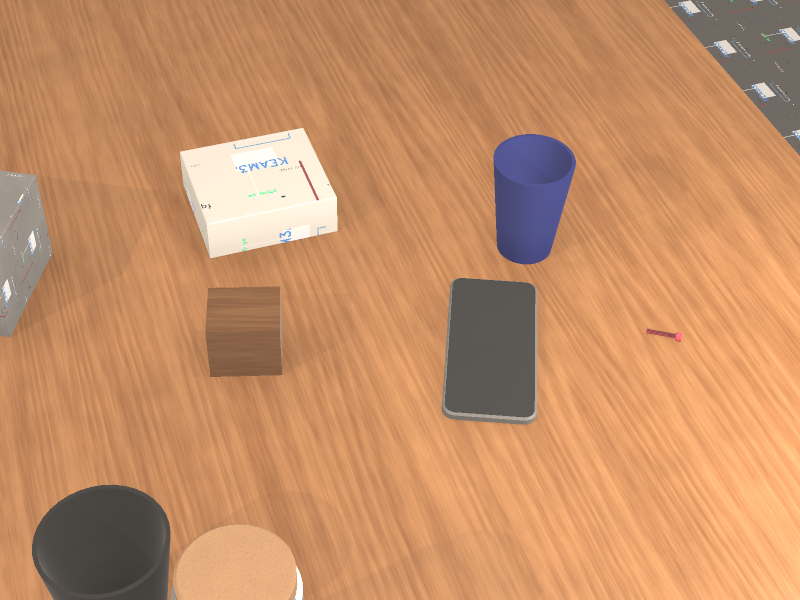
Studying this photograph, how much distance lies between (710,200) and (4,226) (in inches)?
24.49

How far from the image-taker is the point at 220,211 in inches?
44.99

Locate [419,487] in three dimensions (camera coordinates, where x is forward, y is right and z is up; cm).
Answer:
(99.3, 1.4, -13.9)

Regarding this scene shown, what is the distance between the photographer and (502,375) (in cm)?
106.2

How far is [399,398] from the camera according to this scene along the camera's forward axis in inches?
41.46

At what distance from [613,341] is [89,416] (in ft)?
1.39

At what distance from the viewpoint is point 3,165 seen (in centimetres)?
124.0

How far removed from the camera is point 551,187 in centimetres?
109.2

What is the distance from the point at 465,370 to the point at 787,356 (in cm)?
26.6

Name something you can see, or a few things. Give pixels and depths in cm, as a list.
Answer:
- phone (491, 352): 107.9 cm
- block (244, 331): 102.9 cm

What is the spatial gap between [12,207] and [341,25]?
1.568ft

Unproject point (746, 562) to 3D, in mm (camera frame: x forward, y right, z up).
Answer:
(953, 246, -186)

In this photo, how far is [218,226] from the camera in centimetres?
113.7

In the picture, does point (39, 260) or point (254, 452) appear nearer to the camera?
point (254, 452)

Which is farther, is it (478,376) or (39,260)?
(39,260)

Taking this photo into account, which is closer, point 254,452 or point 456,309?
point 254,452

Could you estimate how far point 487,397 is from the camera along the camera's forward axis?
1.04m

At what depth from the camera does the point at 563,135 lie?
50.91 inches
